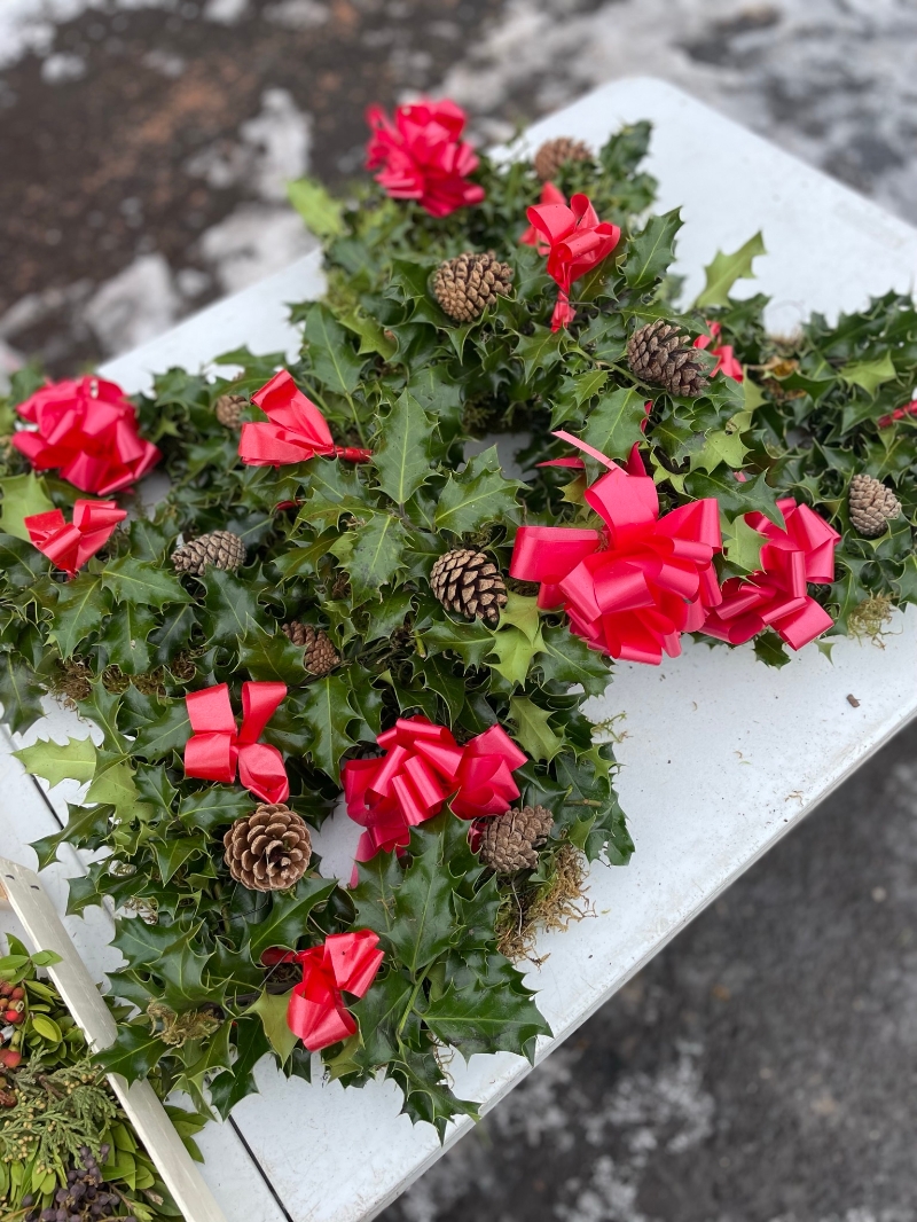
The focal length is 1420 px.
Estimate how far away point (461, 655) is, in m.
0.829
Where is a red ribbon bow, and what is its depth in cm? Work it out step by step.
Position in the image: (627, 565)
Opposite edges: (519, 529), (715, 604)
Size in pixels = √((715 - 519)² + (604 - 529)²) = 210 px
Actual size ≈ 12.0 cm
Distance from the camera = focal length × actual size / size in pixels = 1420 × 12.0 / 210 = 81.1 cm
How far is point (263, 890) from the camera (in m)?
0.808
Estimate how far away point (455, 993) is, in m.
0.804
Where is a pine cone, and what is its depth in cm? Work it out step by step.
Position in the image: (268, 848)
Opposite edges: (237, 882), (298, 815)
Size in pixels = √((298 - 237)² + (882 - 815)²) = 91 px
Actual size ≈ 5.1 cm
Distance from the camera = focal length × actual size / size in pixels = 1420 × 5.1 / 91 = 79.6 cm
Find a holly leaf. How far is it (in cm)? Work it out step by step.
Position in the image: (487, 1020)
Opposite edges: (423, 1013), (550, 1029)
Size in pixels = √((550 - 423)² + (1029 - 1013)²) = 128 px
Actual size ≈ 7.2 cm
Distance from the camera = focal length × actual size / size in pixels = 1420 × 7.2 / 128 = 79.9 cm
